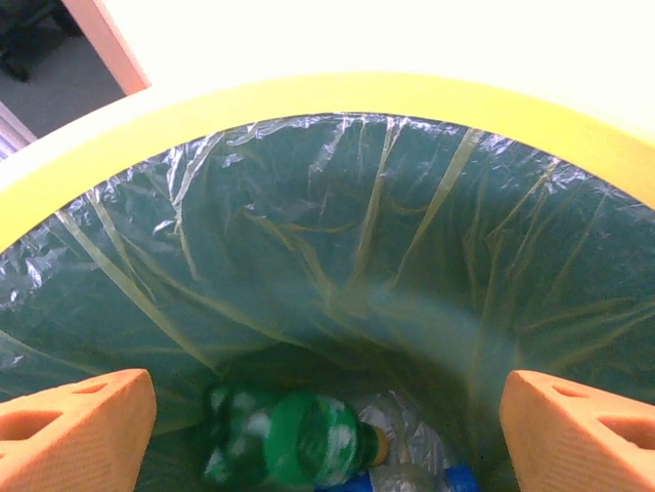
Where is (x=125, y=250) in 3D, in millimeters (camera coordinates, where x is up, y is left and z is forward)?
(-3, 81, 162)

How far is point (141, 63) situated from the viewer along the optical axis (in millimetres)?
474

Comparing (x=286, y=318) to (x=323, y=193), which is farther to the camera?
(x=286, y=318)

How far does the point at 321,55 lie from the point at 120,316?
13.4 centimetres

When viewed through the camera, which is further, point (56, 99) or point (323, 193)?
point (56, 99)

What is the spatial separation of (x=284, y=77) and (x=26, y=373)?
14.3 centimetres

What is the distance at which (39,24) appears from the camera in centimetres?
247.3

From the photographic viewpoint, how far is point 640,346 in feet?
0.404

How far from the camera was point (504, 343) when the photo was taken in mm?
185

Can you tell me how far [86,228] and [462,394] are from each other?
0.726ft

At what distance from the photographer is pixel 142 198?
15.4 cm

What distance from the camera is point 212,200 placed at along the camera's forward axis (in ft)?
0.547

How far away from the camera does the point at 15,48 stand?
8.034 ft

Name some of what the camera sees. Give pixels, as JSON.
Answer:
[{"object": "blurred green bottle", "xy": [297, 450]}]

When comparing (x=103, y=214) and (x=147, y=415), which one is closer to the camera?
(x=147, y=415)

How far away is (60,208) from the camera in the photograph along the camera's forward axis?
14.1 centimetres

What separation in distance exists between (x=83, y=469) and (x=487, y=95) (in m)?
0.136

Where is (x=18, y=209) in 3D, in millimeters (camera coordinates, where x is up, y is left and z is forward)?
(11, 102, 133)
